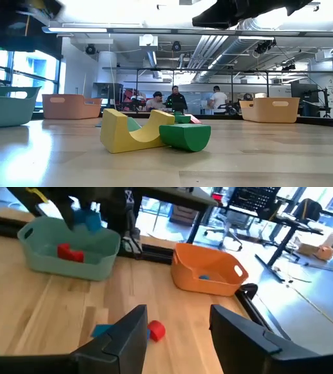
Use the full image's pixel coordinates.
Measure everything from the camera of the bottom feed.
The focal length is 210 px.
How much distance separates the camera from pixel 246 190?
6.831ft

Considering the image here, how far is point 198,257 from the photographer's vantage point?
645mm

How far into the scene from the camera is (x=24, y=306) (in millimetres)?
370

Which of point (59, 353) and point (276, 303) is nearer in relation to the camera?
point (59, 353)

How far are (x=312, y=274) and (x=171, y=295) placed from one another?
3.895 meters

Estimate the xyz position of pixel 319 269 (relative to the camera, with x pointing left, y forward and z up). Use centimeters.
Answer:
(-283.5, 391.8, 20.9)

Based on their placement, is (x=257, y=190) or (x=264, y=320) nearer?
(x=264, y=320)

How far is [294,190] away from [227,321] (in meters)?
4.370

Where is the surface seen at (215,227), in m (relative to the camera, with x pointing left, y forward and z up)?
(-0.831, 3.591, 0.909)

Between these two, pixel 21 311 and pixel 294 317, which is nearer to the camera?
pixel 21 311

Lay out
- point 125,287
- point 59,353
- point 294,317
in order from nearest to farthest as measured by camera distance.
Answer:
point 59,353 < point 125,287 < point 294,317

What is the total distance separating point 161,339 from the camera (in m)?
0.404

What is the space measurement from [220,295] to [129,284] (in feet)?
0.845

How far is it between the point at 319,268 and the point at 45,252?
4.677m

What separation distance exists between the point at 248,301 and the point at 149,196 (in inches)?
23.87

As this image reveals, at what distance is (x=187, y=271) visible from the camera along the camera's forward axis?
0.521 metres

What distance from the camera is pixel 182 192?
0.908 meters

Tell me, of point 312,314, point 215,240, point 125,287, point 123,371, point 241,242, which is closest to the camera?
point 123,371

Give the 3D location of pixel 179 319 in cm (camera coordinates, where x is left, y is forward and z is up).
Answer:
(-2.9, 46.7, -8.6)

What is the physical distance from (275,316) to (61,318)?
7.606 feet

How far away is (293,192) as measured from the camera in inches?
140.37

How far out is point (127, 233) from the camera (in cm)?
63.9

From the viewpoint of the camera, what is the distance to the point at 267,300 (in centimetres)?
246.1
